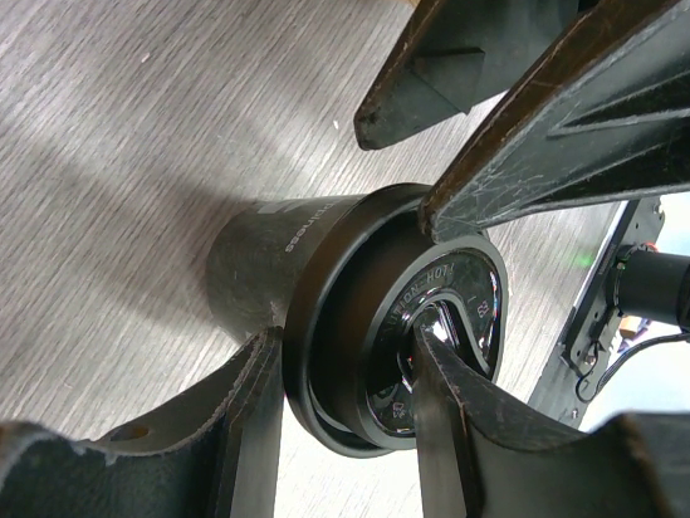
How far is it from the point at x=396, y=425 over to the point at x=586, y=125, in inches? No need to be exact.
About 4 inches.
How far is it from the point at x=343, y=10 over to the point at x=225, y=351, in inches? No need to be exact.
About 7 inches.
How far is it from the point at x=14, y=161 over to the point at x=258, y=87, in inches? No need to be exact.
About 4 inches.
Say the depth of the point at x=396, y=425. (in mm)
About 143 millimeters from the camera.
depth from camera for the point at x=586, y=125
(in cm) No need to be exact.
11 centimeters from the camera.
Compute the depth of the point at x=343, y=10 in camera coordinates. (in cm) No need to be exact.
Maybe 24 centimeters.
